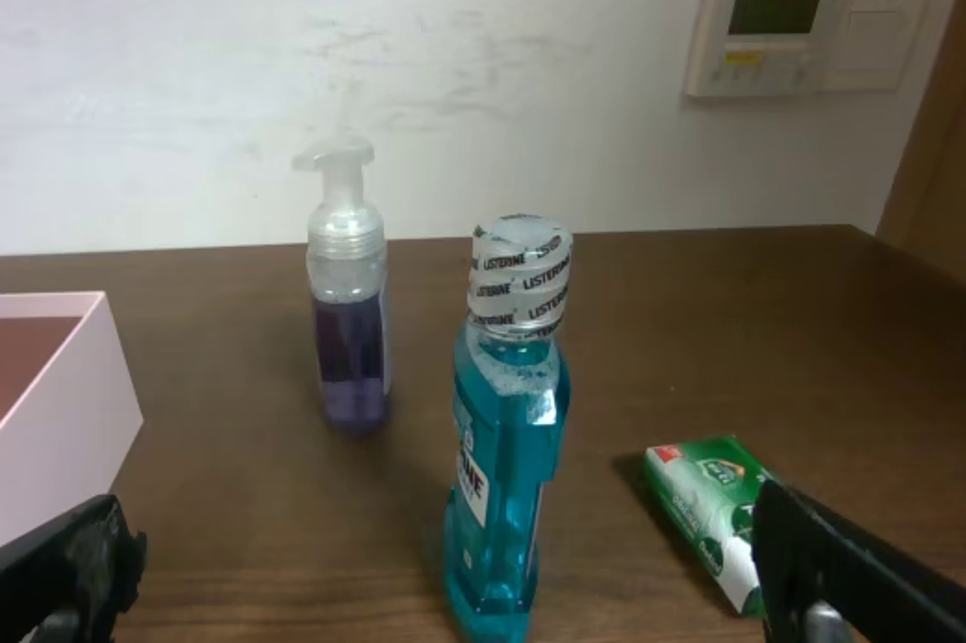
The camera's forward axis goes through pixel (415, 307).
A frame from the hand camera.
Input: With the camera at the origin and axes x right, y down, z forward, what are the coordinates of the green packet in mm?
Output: (143, 82, 293)
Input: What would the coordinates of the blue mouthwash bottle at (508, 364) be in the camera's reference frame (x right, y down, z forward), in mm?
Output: (29, 18, 190)
